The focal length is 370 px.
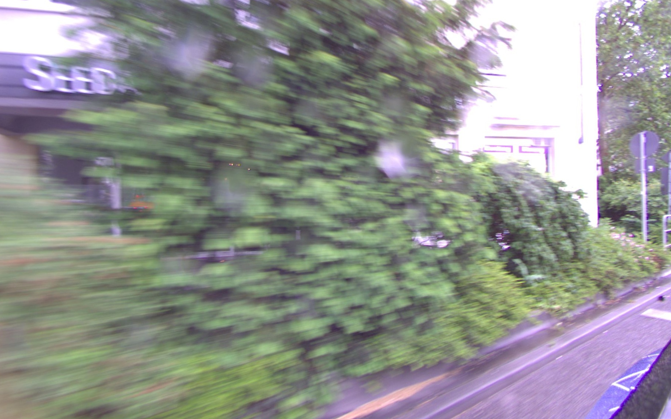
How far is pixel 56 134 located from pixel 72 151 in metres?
0.15

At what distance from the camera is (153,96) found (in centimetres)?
232

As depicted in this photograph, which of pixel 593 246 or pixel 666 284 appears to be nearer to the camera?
pixel 593 246

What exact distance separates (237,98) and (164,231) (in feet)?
2.87

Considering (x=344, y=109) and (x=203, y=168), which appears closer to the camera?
(x=203, y=168)

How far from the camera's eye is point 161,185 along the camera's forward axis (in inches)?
82.4

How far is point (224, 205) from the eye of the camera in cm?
217

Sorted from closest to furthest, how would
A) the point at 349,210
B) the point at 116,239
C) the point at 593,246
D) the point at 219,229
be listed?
the point at 116,239 → the point at 219,229 → the point at 349,210 → the point at 593,246

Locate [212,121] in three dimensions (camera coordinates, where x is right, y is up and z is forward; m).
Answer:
(-0.70, 0.48, 2.07)

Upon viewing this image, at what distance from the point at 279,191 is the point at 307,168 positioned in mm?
299

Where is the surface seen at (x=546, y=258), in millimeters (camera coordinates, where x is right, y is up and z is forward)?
(2725, -612, 4805)

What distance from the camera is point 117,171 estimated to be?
2.04m

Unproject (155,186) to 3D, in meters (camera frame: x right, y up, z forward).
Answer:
(-1.03, 0.13, 2.08)

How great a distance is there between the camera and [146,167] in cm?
206

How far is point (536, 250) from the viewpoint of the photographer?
4758 millimetres

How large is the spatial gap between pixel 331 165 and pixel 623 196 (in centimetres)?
1434

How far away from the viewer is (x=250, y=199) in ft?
6.83

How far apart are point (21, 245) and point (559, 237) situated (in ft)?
21.4

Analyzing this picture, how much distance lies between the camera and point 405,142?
279 cm

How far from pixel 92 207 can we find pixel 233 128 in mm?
1131

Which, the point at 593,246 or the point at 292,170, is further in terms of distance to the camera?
the point at 593,246

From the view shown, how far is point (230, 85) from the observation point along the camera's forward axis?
2.27m

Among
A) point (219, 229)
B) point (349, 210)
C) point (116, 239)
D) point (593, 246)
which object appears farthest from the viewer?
point (593, 246)
